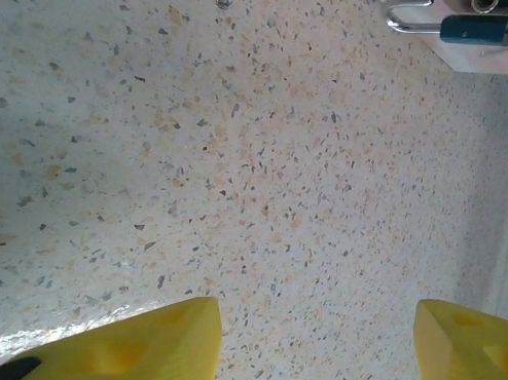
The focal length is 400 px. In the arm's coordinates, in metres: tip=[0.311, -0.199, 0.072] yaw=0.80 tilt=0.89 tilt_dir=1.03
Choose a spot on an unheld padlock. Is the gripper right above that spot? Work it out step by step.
Unheld padlock: pixel (476, 29)
Where the gripper would land: (175, 240)
Error right in the picture ≈ 0.104 m
Error up in the picture ≈ 0.068 m
Picture right, in the arm's axes = (cos(yaw), sin(yaw)) = (cos(0.80), sin(0.80)) = (0.697, 0.717)
Picture up, in the arm's axes = (-sin(yaw), cos(yaw)) = (-0.717, 0.697)
Move = error right * picture right + error up * picture up = 0.104 * (0.697, 0.717) + 0.068 * (-0.717, 0.697) = (0.024, 0.122) m
Goal = tip + move = (0.311, -0.199) + (0.024, 0.122) = (0.335, -0.077) m
Length of the move = sqrt(0.024^2 + 0.122^2) = 0.124 m
Lined up (within 0.02 m)? 0.124 >= 0.02, so no
